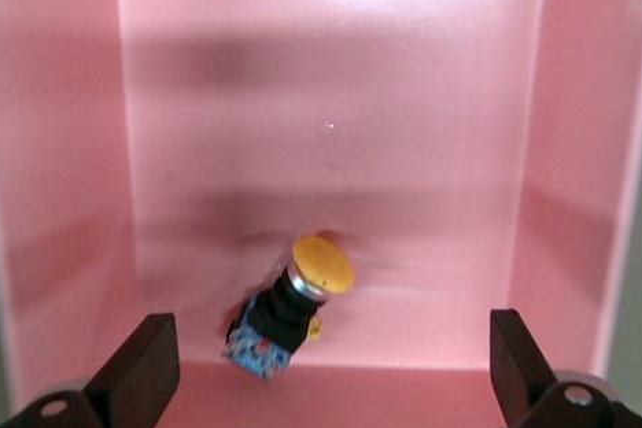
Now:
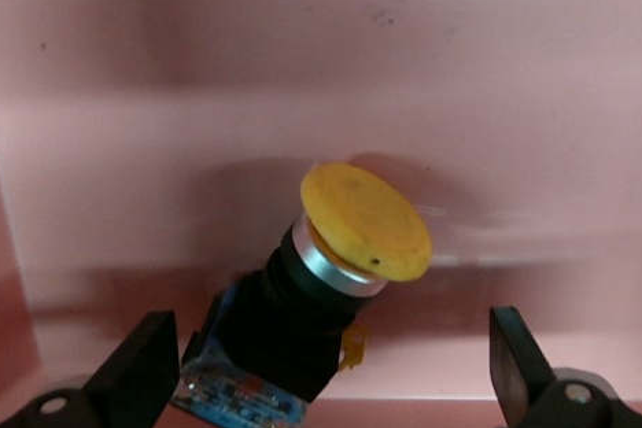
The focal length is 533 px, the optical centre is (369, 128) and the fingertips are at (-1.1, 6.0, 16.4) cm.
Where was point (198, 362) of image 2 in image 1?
[237, 332]
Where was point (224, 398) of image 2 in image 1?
[249, 352]
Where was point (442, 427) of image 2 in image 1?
[361, 380]
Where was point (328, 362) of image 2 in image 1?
[302, 334]
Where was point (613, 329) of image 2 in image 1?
[459, 329]
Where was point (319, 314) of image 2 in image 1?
[298, 309]
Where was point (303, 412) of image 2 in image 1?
[288, 361]
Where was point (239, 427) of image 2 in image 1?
[255, 370]
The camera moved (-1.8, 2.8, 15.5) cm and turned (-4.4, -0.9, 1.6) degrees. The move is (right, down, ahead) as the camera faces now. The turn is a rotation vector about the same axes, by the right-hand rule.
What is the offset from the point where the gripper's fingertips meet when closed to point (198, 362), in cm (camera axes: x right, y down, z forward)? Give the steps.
In image 1: (237, 332)
Lens distortion: small
Without the rotation = (237, 332) rotated by (4.4, 0.9, -1.6) degrees = (254, 289)
Shift in y = 289 − 362 = -73 px
Pixels from centre = 289 − 128 = 161 px
Depth = (focal length × move down − pixels from centre × move ahead) / shift = (533 × 2.8 − 161 × 15.5) / (-73) = (1492.4 − 2495.5) / (-73) = -1003.1 / (-73) = 13.7 cm
Right of the camera = (x − centre x) × depth / focal length = (198 − 369) × 13.7 / 533 = -4.4 cm
Down from the camera = (y − centre y) × depth / focal length = (362 − 128) × 13.7 / 533 = 6.0 cm
From the fingertips = (right, down, depth) − fingertips = (-4.4, 6.0, 13.7) − (-1.1, 6.0, 16.4) = (-3.3, 0.0, -2.7) cm
Between the fingers? maybe
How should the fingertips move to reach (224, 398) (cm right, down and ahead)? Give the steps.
In image 1: (249, 352)
Lens distortion: small
Without the rotation = (249, 352) rotated by (4.4, 0.9, -1.6) degrees = (267, 308)
Shift in y = 308 − 398 = -90 px
Pixels from centre = 308 − 128 = 180 px
Depth = (focal length × move down − pixels from centre × move ahead) / shift = (533 × 2.8 − 180 × 15.5) / (-90) = (1492.4 − 2790) / (-90) = -1297.6 / (-90) = 14.4 cm
Right of the camera = (x − centre x) × depth / focal length = (224 − 369) × 14.4 / 533 = -3.9 cm
Down from the camera = (y − centre y) × depth / focal length = (398 − 128) × 14.4 / 533 = 7.3 cm
From the fingertips = (right, down, depth) − fingertips = (-3.9, 7.3, 14.4) − (-1.1, 6.0, 16.4) = (-2.8, 1.3, -2.0) cm
Between the fingers? maybe
